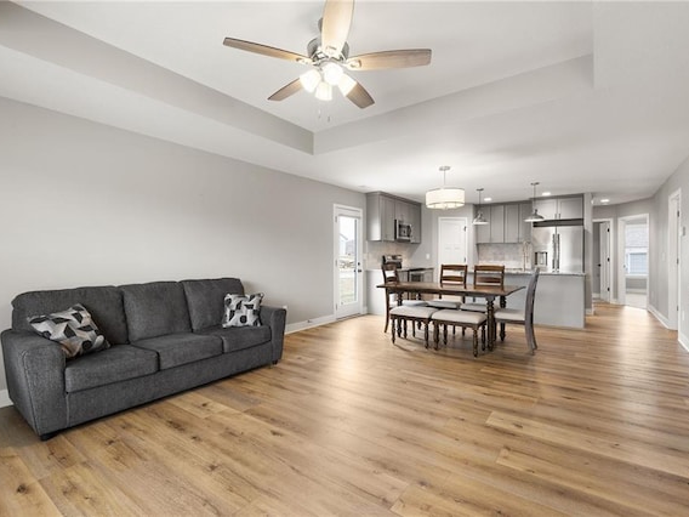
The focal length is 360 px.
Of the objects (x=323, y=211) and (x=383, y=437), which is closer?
(x=383, y=437)

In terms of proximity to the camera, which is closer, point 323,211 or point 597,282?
point 323,211

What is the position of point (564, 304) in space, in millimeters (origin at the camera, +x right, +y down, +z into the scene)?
(3590, 743, 5891)

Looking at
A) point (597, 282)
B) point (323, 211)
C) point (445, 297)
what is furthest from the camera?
point (597, 282)

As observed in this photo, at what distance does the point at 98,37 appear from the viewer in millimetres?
2565

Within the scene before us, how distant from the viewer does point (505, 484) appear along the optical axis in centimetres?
190

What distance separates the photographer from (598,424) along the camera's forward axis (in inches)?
101

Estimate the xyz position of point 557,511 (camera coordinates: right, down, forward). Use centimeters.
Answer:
(101, 120, 171)

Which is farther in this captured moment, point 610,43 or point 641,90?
point 641,90

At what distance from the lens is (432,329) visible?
5.81m

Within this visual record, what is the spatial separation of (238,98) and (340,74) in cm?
168

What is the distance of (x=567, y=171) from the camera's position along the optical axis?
544cm

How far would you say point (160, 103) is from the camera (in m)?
3.00

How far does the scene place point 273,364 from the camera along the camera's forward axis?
12.8 ft

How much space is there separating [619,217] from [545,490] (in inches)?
362

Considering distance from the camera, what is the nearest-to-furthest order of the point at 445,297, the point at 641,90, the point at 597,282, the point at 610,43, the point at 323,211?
the point at 610,43
the point at 641,90
the point at 323,211
the point at 445,297
the point at 597,282

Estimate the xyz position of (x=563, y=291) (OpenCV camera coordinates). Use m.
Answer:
(3.56, 0.54, 5.88)

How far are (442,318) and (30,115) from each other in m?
4.57

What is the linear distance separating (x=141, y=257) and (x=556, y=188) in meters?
7.07

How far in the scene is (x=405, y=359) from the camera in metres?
4.12

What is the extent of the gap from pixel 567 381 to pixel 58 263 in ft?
15.7

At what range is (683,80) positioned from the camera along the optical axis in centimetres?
264

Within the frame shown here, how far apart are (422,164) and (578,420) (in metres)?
3.43
